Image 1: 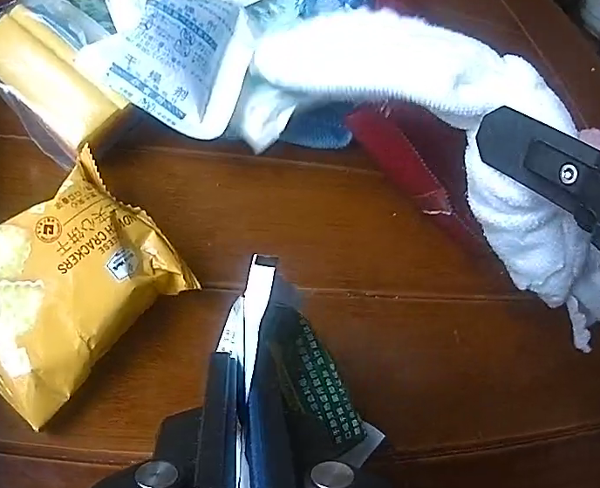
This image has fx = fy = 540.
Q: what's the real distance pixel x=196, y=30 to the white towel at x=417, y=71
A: 0.092 m
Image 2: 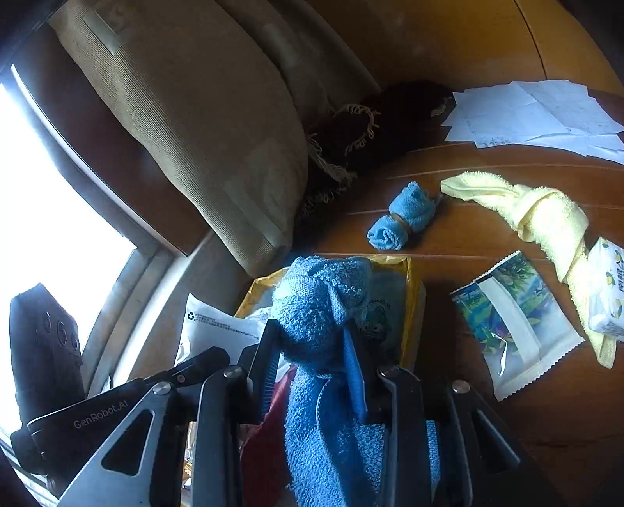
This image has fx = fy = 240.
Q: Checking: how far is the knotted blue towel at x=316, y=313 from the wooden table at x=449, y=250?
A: 0.138 m
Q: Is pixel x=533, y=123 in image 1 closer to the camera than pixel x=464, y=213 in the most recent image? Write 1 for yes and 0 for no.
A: 1
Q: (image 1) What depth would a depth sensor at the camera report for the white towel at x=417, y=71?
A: 0.160 m
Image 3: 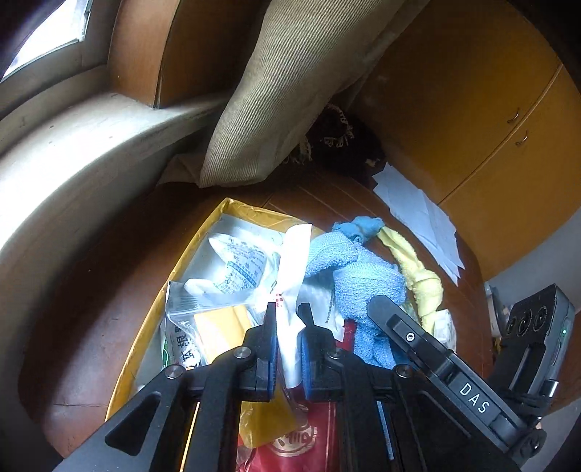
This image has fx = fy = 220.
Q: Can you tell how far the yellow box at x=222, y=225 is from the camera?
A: 0.208 m
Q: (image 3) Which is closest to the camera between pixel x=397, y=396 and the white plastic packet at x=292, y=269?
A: Pixel x=397, y=396
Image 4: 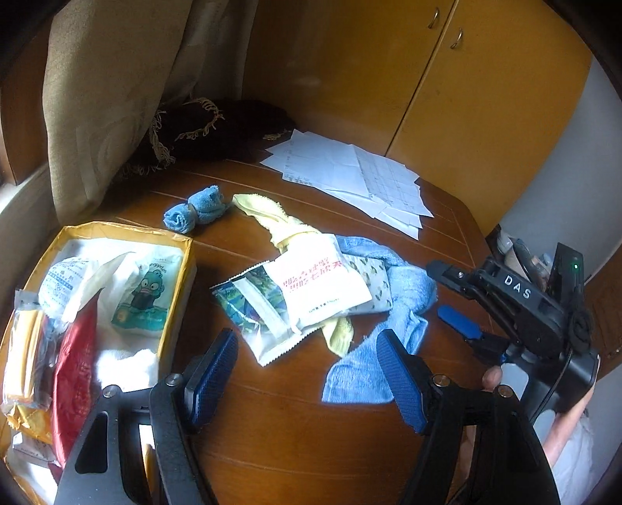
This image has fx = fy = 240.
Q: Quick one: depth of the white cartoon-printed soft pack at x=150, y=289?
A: 0.170 m
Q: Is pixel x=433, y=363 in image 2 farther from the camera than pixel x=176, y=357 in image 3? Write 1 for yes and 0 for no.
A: 1
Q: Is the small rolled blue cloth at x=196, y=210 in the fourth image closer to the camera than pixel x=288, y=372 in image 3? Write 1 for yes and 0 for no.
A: 0
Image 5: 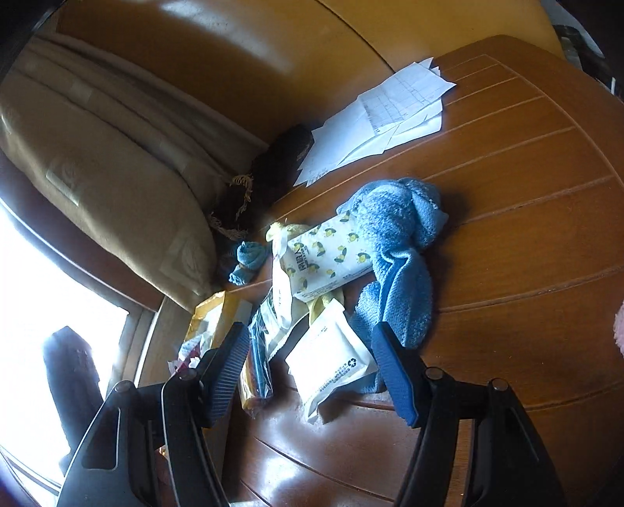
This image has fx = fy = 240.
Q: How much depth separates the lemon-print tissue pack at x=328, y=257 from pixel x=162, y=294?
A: 0.262 m
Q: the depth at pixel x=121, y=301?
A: 0.461 m
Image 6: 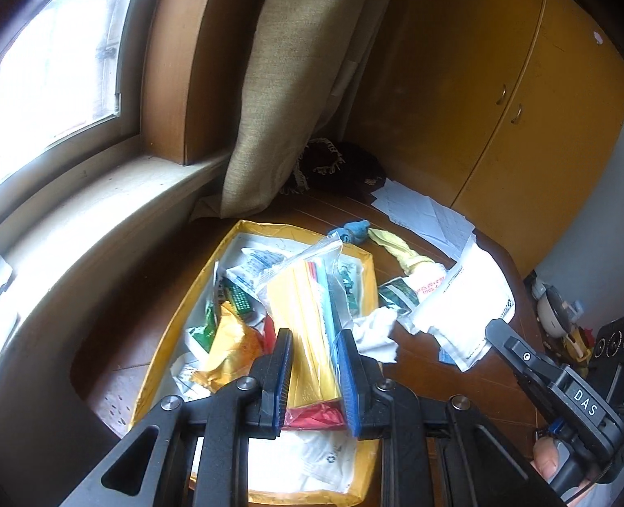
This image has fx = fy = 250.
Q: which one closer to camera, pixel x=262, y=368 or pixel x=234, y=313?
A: Pixel x=262, y=368
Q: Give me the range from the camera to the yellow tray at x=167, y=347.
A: 0.182 m
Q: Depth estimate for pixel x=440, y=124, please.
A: 0.563 m
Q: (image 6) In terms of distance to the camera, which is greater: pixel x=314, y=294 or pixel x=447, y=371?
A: Pixel x=447, y=371
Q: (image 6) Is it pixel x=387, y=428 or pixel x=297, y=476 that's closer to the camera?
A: Pixel x=387, y=428
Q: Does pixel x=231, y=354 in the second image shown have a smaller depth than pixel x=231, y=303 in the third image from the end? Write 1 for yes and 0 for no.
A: 1
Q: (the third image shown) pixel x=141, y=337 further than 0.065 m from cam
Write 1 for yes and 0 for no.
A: 1
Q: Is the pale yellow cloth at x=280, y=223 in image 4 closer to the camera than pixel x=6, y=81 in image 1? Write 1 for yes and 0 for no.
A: 0
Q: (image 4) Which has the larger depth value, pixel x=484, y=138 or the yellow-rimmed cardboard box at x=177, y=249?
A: Pixel x=484, y=138
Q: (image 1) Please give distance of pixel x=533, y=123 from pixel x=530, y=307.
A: 0.113 m
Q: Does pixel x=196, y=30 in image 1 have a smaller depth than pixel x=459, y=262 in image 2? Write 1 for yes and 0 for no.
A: 0
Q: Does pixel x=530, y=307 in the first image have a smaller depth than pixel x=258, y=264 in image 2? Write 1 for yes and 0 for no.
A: 1
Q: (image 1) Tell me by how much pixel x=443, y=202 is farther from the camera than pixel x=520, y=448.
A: 0.044 m
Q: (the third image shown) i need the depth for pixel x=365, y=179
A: 0.424 m
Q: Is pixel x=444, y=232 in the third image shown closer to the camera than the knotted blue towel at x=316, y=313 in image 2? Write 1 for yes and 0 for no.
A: 0
